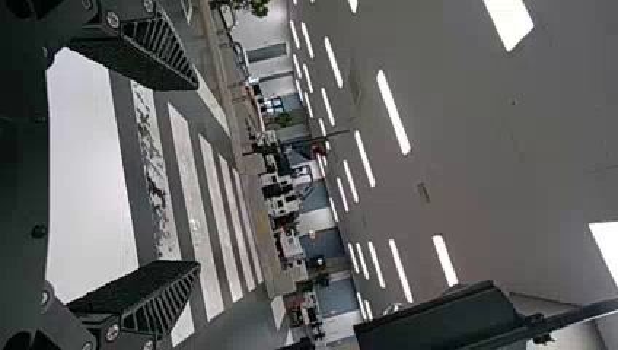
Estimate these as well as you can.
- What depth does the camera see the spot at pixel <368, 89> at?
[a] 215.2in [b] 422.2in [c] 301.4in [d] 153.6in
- a
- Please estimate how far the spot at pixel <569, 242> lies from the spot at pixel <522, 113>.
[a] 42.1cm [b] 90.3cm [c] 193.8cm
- b
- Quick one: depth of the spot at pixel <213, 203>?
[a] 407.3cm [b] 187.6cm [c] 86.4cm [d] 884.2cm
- a
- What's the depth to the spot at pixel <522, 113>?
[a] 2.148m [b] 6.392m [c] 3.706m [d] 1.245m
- a
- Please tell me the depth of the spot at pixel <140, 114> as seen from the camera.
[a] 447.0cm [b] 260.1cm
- b
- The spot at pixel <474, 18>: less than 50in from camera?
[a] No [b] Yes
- a
